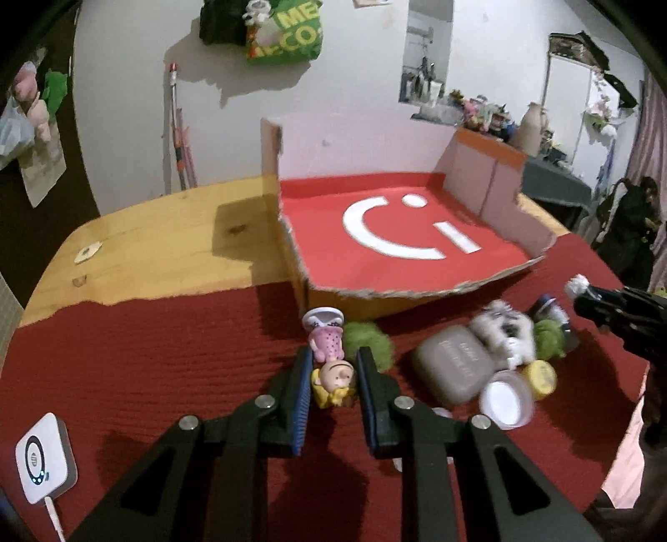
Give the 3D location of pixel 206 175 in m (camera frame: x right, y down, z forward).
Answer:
(-0.657, -0.589, 1.110)

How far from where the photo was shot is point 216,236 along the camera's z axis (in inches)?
10.08

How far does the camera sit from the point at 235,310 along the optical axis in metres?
0.18

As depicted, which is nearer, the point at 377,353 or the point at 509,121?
the point at 377,353

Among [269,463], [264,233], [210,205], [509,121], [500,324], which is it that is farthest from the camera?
[509,121]

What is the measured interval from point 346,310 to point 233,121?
4.106 feet

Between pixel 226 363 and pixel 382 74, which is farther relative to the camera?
pixel 382 74

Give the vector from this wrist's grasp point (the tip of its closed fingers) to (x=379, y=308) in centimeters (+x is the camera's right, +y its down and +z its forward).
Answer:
(2.7, -2.4, 1.8)

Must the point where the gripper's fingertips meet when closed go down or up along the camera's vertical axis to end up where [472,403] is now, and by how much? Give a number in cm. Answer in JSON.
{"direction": "down", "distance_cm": 3.8}

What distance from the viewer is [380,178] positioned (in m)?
0.32

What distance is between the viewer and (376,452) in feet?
0.21

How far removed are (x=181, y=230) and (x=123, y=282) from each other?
0.10 m

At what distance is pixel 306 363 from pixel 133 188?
151.2 cm

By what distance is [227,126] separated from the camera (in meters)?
0.97

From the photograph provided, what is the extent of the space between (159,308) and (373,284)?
0.584 feet

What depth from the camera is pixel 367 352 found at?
11.1 centimetres

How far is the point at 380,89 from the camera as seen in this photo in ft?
3.31

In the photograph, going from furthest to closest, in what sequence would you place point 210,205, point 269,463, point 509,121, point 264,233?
point 509,121 > point 210,205 > point 264,233 > point 269,463

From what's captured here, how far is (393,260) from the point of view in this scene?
0.740ft

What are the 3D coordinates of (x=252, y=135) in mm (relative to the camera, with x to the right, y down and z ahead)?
(-400, -756, 1042)

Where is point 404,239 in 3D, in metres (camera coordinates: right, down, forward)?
(0.072, -0.052, 0.254)

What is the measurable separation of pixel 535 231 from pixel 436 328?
0.19 meters

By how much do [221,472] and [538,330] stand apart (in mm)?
218

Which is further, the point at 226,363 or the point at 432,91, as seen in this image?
the point at 432,91

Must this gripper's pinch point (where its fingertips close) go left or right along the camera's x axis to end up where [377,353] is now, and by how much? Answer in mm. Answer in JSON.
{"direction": "right", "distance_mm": 24}

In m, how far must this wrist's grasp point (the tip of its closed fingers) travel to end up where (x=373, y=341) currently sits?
0.03

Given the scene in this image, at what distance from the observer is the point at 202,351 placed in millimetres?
154
